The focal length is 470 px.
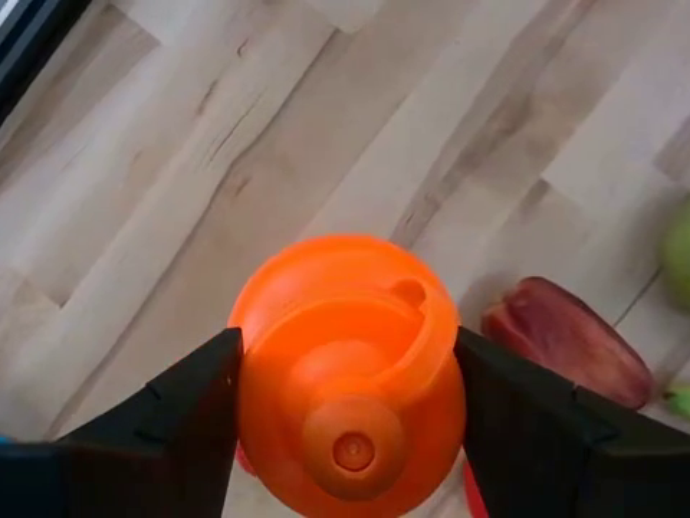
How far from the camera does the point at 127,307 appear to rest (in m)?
0.268

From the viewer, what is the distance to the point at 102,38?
26.5 cm

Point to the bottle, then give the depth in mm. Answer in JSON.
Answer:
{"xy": [348, 377], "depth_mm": 81}

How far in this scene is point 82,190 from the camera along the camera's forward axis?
0.872ft

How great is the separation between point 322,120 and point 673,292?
0.695 ft

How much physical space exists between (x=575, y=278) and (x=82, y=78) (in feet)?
1.025

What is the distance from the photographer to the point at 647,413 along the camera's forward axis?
0.919ft

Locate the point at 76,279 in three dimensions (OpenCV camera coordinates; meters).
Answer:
(-0.162, 0.013, 0.266)

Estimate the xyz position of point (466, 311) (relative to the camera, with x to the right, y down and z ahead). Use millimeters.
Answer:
(69, 30, 276)

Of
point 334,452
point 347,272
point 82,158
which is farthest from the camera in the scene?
point 82,158

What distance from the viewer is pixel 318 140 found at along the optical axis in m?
0.271

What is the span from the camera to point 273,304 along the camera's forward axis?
0.347 feet

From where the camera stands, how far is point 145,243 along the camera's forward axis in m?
0.268

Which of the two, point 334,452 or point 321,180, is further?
point 321,180

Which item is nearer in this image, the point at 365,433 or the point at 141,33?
the point at 365,433

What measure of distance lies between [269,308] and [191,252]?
0.181 metres

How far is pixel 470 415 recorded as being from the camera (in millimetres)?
92
